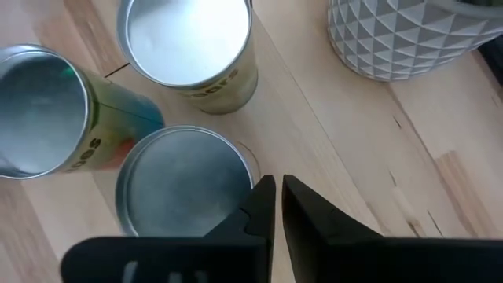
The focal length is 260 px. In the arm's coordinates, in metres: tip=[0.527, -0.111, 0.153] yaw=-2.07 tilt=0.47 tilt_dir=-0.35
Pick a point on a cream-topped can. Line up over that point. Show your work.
Cream-topped can: pixel (189, 35)
Going straight down, the gripper lands at: (276, 177)
Gap right in the image ≈ -0.045 m
Gap up in the image ≈ 0.074 m
Image right, in the arm's axes = (cos(yaw), sin(yaw)) = (cos(-2.07), sin(-2.07)) = (-0.479, -0.878)
Image up, in the arm's axes = (-sin(yaw), cos(yaw)) = (0.878, -0.479)
Move = gap right · image right + gap up · image up = -0.045 · (-0.479, -0.878) + 0.074 · (0.878, -0.479) = (0.087, 0.004) m
Goal = tip + move = (0.527, -0.111) + (0.087, 0.004) = (0.614, -0.107) m
Distance to move = √(0.087² + 0.004²) = 0.087 m
Lined up already (within 0.02 m)? 0.087 ≥ 0.02, so no
